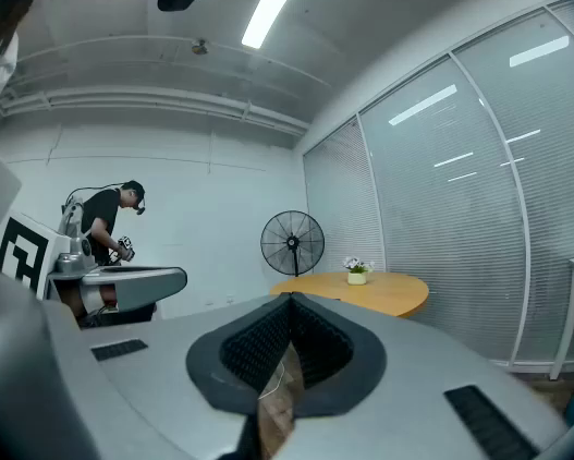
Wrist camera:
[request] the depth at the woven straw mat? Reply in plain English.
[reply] I can't find the woven straw mat in this picture.
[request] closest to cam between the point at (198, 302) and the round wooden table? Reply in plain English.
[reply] The round wooden table is nearer the lens.
